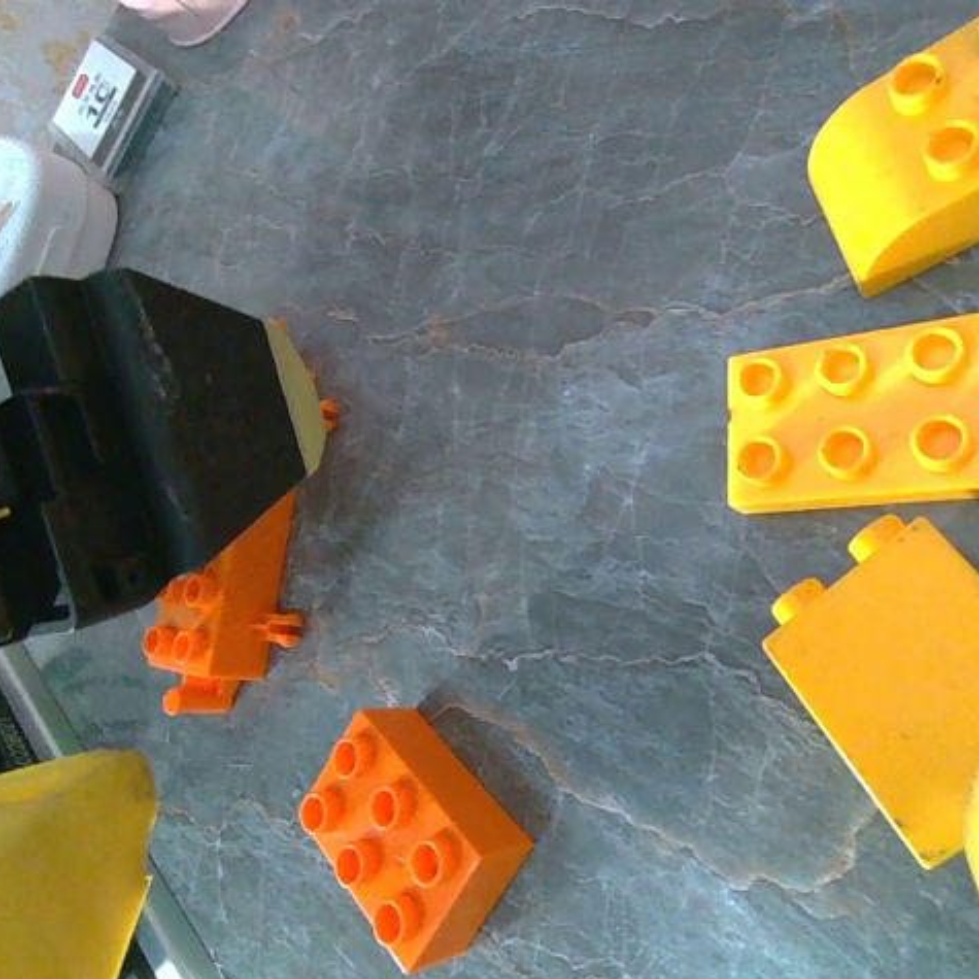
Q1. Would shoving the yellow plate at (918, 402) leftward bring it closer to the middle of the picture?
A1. yes

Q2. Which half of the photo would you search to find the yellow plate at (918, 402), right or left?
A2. right

